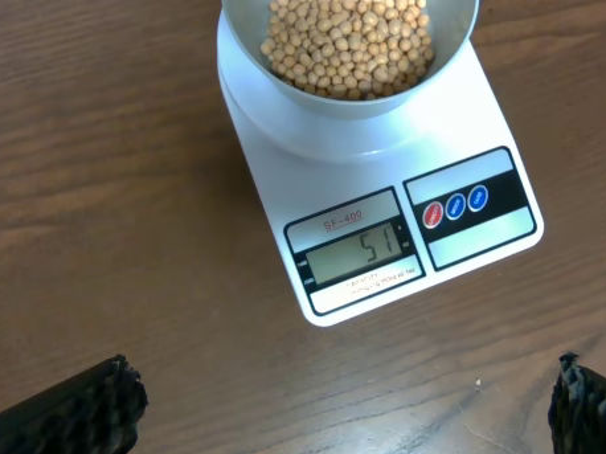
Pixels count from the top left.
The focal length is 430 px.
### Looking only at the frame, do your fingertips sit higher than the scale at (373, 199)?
no

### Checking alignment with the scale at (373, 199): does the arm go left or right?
right

